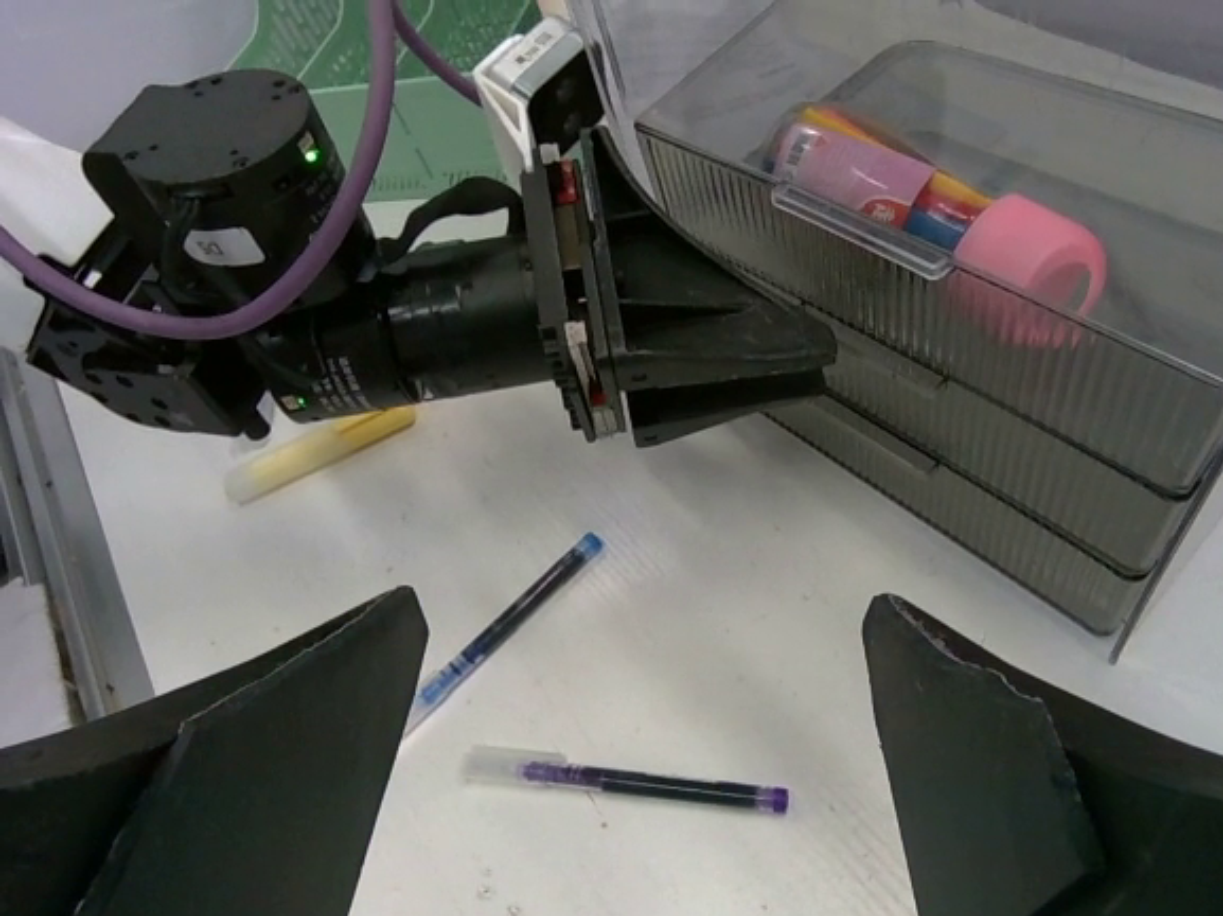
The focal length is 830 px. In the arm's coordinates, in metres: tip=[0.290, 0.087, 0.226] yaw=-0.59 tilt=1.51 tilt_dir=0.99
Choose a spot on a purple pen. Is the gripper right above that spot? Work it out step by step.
Purple pen: pixel (492, 764)
Where the gripper would land: (767, 876)
Error right in the image ≈ -0.118 m
Error up in the image ≈ 0.051 m
Image right, in the arm's axes = (cos(yaw), sin(yaw)) = (cos(-0.59), sin(-0.59)) = (0.831, -0.556)
Image up, in the arm's axes = (-sin(yaw), cos(yaw)) = (0.556, 0.831)
Move = error right · image right + error up · image up = -0.118 · (0.831, -0.556) + 0.051 · (0.556, 0.831) = (-0.070, 0.108) m
Target = tip + move = (0.290, 0.087) + (-0.070, 0.108) = (0.220, 0.195) m
Length of the move = √((-0.070)² + 0.108²) = 0.129 m
Lined up (within 0.02 m)? 0.129 ≥ 0.02, so no
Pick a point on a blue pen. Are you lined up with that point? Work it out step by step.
Blue pen: pixel (454, 673)
Where the gripper would land: (767, 876)
Error right in the image ≈ -0.142 m
Error up in the image ≈ 0.095 m
Image right, in the arm's axes = (cos(yaw), sin(yaw)) = (cos(-0.59), sin(-0.59)) = (0.831, -0.556)
Image up, in the arm's axes = (-sin(yaw), cos(yaw)) = (0.556, 0.831)
Move = error right · image right + error up · image up = -0.142 · (0.831, -0.556) + 0.095 · (0.556, 0.831) = (-0.065, 0.158) m
Target = tip + move = (0.290, 0.087) + (-0.065, 0.158) = (0.225, 0.245) m
Length of the move = √((-0.065)² + 0.158²) = 0.171 m
Lined up (within 0.02 m)? 0.171 ≥ 0.02, so no
